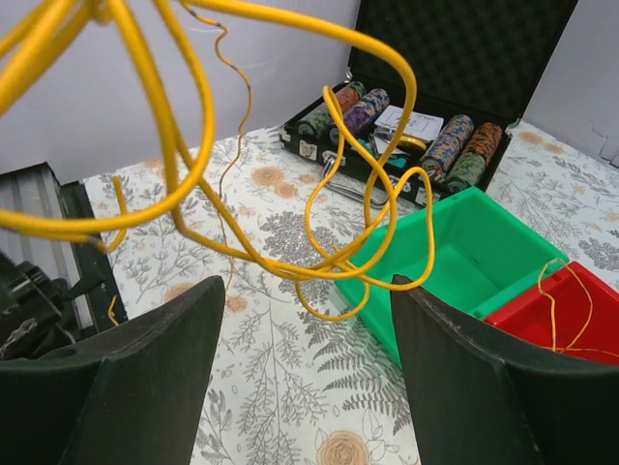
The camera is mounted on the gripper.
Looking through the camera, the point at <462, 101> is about 60.9 cm away.
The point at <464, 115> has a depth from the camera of 58.2 cm.
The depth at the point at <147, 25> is 48.7 cm.
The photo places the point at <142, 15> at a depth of 47.7 cm.
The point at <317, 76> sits 67.9 cm from the camera.
